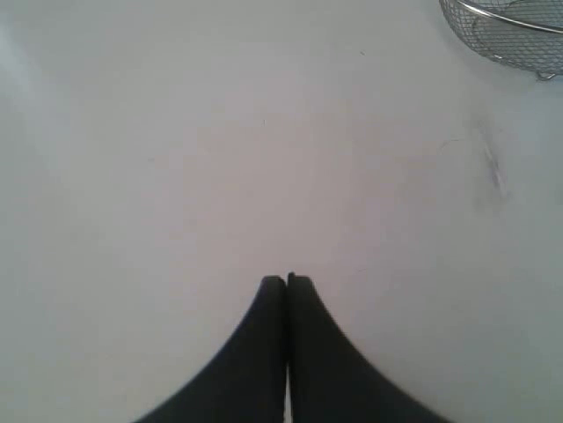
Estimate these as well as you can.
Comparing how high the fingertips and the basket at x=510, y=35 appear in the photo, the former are lower.
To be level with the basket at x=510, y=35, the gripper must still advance 23 centimeters.
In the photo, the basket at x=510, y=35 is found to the right of the gripper.
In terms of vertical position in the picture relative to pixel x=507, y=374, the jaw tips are further up.
